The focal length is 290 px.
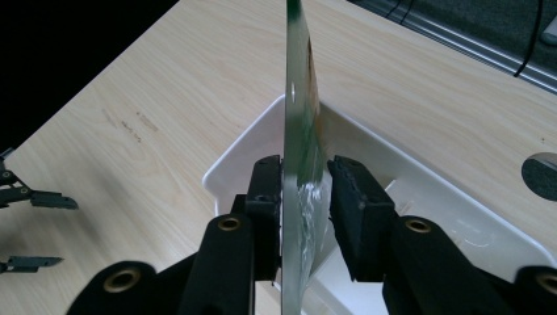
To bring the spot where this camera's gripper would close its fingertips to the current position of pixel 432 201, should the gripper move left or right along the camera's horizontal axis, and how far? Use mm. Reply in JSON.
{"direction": "right", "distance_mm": 121}

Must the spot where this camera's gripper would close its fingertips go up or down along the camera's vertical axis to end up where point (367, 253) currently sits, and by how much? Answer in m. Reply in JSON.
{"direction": "down", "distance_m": 0.018}

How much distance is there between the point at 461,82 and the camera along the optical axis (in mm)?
329

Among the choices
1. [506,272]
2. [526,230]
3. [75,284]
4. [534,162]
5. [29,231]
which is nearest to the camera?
[506,272]

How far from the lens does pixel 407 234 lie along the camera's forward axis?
6.4 cm

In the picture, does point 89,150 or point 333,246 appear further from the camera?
point 89,150

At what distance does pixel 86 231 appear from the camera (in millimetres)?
355

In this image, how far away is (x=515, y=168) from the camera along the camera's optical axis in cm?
28.4

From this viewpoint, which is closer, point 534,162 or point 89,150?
point 534,162

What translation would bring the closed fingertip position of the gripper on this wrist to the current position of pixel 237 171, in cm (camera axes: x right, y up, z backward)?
(-4.8, -0.7, -16.1)

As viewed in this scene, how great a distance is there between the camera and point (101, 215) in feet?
1.176

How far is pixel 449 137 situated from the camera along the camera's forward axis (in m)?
0.309

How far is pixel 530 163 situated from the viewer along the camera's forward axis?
0.284 m

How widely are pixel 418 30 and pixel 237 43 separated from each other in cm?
106.6

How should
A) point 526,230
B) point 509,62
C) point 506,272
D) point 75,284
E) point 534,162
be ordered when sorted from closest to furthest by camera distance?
point 506,272 → point 526,230 → point 534,162 → point 75,284 → point 509,62

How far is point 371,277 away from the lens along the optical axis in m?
0.075

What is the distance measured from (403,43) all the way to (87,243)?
46.8 cm

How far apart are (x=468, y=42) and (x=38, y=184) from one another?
140.1 cm

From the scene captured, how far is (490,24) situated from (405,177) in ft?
4.235

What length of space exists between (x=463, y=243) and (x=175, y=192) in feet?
1.004

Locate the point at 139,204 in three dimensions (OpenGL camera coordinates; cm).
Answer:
(-17.1, -5.8, -35.3)

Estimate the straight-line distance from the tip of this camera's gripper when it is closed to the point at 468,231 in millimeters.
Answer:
198

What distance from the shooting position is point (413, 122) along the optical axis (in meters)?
0.322

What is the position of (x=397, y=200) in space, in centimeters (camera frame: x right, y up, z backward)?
(11.6, -4.2, -27.7)

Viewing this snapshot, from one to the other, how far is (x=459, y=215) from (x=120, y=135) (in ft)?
1.350

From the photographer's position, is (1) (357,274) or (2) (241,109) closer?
(1) (357,274)

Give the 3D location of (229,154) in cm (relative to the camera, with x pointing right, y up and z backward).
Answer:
(-4.3, 0.3, -25.0)
